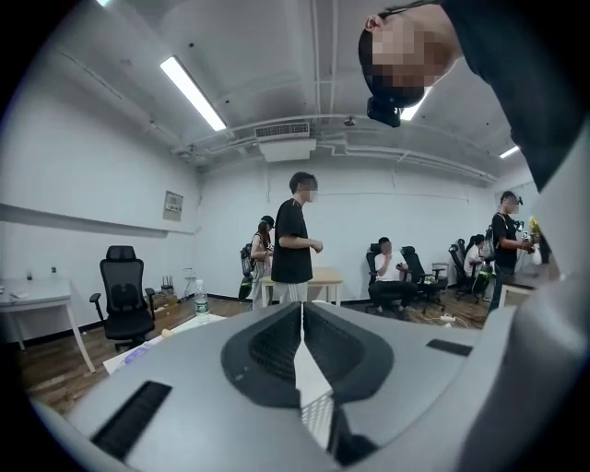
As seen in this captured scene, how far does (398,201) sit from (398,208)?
6.35 inches

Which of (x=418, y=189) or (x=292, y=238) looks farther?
(x=418, y=189)

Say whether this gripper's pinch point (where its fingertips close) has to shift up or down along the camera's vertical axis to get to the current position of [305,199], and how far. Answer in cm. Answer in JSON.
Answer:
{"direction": "up", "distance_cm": 36.3}

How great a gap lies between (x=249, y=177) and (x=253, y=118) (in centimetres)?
118.8

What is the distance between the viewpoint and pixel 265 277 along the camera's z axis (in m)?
1.816

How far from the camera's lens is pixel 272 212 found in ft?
8.768

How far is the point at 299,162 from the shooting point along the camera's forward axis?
107.08 inches

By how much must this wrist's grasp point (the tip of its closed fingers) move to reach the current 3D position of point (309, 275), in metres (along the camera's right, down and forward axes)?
(0.084, 0.273, 0.997)

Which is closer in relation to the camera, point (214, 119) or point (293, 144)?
point (214, 119)

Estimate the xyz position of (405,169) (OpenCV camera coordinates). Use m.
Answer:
(2.408, -1.491, 2.499)

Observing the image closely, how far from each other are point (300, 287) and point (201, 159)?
3286mm

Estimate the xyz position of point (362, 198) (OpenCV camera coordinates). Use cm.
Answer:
(127.2, -72.2, 254.4)

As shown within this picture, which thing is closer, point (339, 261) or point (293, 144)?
point (293, 144)

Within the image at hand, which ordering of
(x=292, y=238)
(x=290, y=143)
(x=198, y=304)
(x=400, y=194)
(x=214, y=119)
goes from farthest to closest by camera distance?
(x=400, y=194) > (x=290, y=143) > (x=214, y=119) > (x=292, y=238) > (x=198, y=304)

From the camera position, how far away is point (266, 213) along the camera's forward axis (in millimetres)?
2680

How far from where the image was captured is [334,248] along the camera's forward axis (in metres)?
2.515

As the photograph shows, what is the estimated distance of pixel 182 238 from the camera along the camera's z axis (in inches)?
94.47

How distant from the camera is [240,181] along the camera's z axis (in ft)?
9.178

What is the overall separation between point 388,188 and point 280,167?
2297 millimetres

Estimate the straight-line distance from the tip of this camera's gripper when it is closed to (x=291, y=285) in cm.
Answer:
98.8

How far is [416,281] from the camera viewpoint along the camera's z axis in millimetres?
1940

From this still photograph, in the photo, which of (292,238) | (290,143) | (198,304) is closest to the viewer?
(198,304)

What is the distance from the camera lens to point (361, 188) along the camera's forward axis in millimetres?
2563

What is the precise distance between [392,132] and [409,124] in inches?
17.06

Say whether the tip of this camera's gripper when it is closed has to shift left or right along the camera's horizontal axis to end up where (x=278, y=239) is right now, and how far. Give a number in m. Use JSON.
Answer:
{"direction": "left", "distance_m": 0.155}

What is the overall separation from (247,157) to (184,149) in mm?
1292

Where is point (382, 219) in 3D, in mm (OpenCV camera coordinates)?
(1641, -302, 2469)
